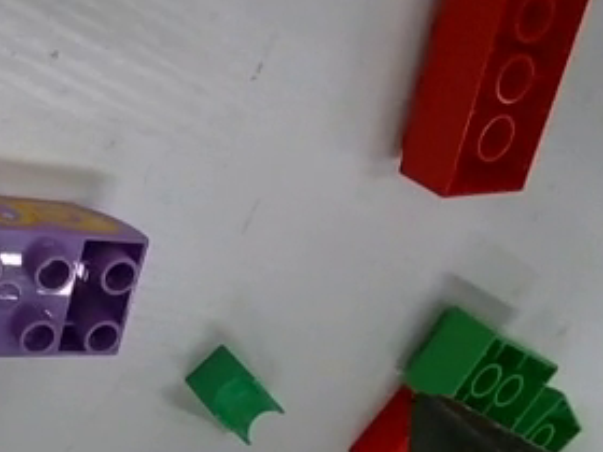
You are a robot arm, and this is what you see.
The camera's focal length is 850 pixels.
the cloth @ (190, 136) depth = not found
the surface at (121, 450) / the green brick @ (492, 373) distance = 13.0 cm
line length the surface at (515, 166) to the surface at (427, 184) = 2.7 cm
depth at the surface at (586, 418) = 39.2 cm
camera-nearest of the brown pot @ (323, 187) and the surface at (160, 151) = brown pot not found
